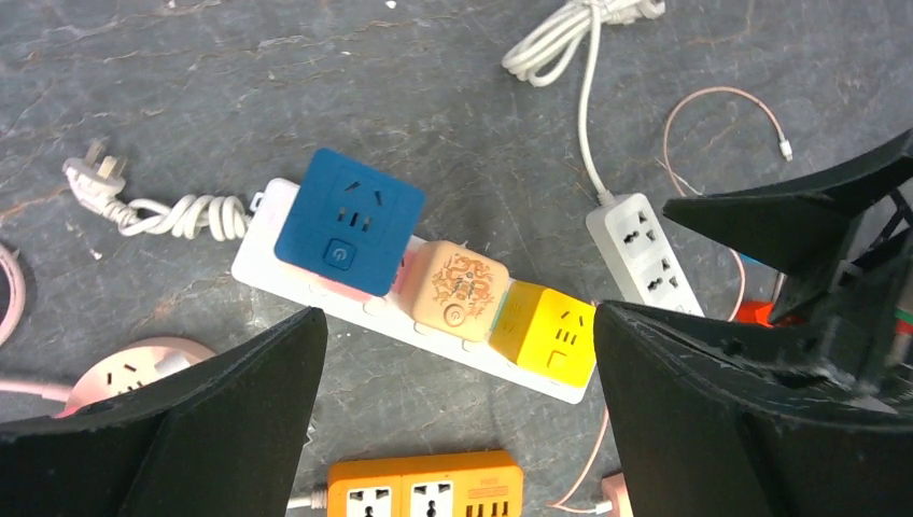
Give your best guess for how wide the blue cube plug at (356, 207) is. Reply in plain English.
The true width of the blue cube plug at (356, 207) is 5.8 cm.
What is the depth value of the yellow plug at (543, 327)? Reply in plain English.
The z-distance from the camera to the yellow plug at (543, 327) is 32.4 cm.
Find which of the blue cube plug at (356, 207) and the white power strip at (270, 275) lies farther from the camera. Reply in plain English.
Checking the blue cube plug at (356, 207) against the white power strip at (270, 275), the farther from the camera turns out to be the white power strip.
